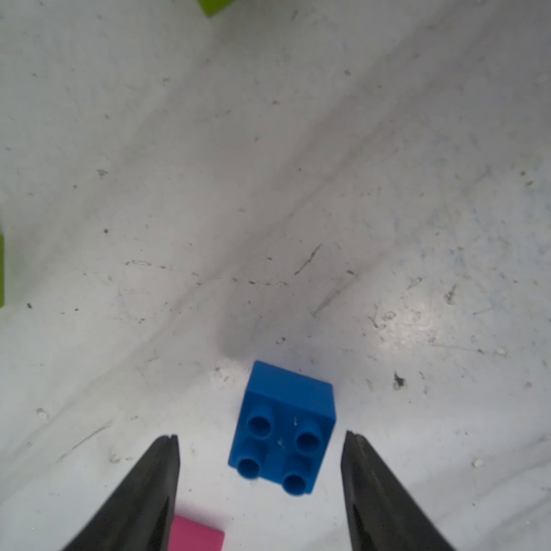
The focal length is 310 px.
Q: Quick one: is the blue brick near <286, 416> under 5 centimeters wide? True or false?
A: true
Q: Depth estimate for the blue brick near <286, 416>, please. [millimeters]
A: 105 millimeters
